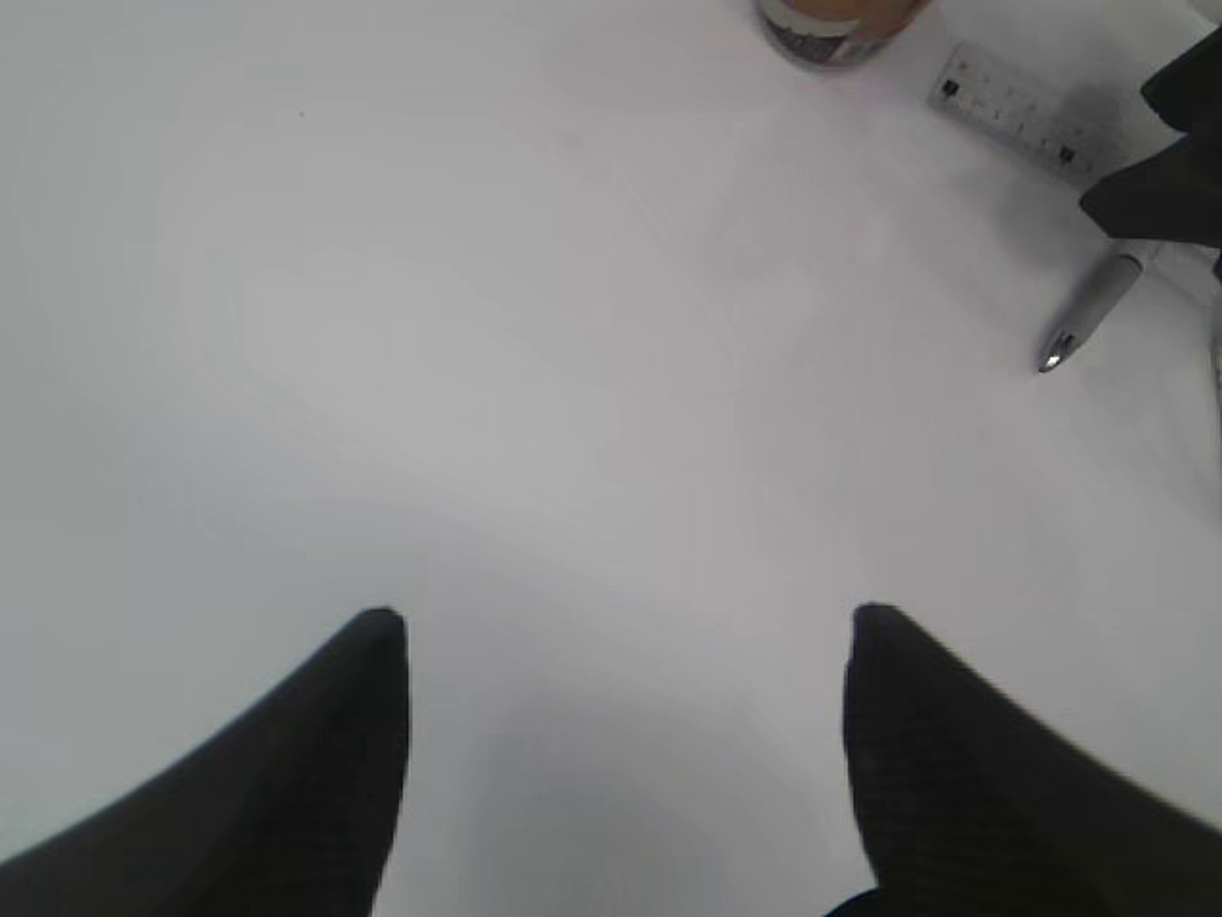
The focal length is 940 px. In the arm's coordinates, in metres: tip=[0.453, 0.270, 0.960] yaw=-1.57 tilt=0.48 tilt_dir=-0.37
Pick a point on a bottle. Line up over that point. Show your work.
Bottle: at (825, 33)
Spot straight below the gripper: (510, 570)
Offset right in the picture ≈ 0.098 m
Offset up in the picture ≈ 0.177 m
Picture right, in the arm's axes = (cos(yaw), sin(yaw)) = (cos(-1.57), sin(-1.57)) = (0.001, -1.000)
Picture up, in the arm's axes = (-sin(yaw), cos(yaw)) = (1.000, 0.001)
Move = offset right · picture right + offset up · picture up = 0.098 · (0.001, -1.000) + 0.177 · (1.000, 0.001) = (0.177, -0.098) m
Target = tip + move = (0.453, 0.270) + (0.177, -0.098) = (0.630, 0.172) m
Length of the move = √(0.177² + (-0.098)²) = 0.202 m
Lined up before the move (within 0.02 m)? 0.202 ≥ 0.02, so no
